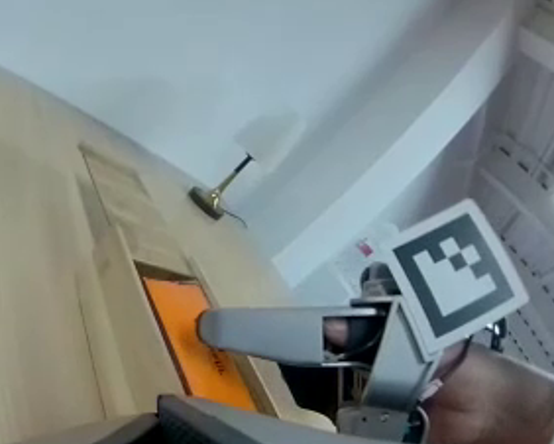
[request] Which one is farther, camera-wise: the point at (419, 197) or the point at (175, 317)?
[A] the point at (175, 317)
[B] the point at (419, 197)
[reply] B
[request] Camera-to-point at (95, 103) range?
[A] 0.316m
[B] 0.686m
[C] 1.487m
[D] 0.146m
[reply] B
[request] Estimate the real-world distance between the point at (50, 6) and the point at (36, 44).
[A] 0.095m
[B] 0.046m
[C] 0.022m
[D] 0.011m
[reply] A
